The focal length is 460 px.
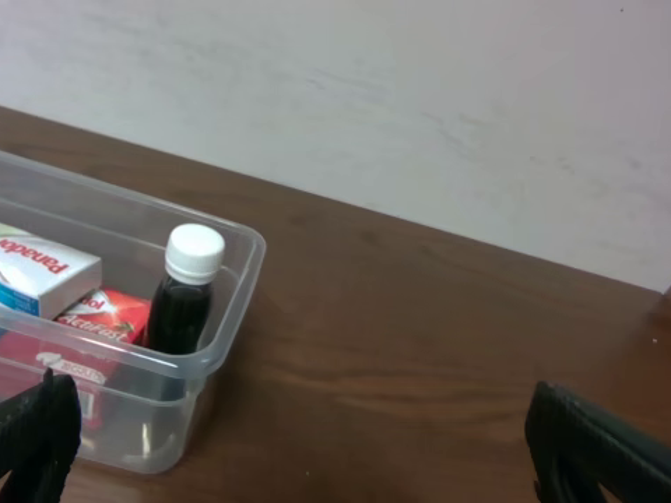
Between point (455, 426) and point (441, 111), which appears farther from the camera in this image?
point (441, 111)

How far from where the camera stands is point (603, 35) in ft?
1.708

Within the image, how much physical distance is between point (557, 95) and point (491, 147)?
90 mm

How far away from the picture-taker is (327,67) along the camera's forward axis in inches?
20.85

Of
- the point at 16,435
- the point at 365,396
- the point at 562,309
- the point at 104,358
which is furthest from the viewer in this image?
the point at 562,309

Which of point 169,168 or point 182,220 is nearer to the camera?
point 182,220

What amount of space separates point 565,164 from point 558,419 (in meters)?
0.584

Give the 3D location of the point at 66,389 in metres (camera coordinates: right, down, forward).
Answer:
(-0.056, 0.029, 0.090)

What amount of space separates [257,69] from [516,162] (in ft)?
1.123

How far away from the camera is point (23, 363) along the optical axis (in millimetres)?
206

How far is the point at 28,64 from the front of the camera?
20.53 inches

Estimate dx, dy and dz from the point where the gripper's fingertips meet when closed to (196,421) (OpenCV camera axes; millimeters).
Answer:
(-73, 64, 163)

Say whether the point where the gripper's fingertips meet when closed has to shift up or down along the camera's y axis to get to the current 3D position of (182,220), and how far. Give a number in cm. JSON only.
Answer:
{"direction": "up", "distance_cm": 5.5}

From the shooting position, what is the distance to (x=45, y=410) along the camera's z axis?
8.2 cm

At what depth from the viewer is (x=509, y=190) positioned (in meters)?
0.610

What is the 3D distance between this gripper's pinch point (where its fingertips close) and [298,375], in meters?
0.248

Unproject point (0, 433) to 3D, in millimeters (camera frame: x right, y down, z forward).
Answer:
(-55, 30, 70)

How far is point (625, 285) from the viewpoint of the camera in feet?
2.230

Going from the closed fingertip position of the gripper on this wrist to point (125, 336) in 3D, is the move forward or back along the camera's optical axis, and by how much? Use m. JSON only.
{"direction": "forward", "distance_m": 0.164}

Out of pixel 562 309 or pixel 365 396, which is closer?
pixel 365 396

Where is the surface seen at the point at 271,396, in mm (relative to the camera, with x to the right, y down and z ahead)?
(-44, 100, 311)

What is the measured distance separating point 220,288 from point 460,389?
21.5cm

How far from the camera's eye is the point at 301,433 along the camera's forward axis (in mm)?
294

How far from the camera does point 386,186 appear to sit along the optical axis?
0.606 m

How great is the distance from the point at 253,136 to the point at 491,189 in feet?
1.037

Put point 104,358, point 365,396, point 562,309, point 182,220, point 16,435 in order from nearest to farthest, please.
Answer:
point 16,435
point 104,358
point 182,220
point 365,396
point 562,309

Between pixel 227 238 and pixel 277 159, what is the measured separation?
310 millimetres
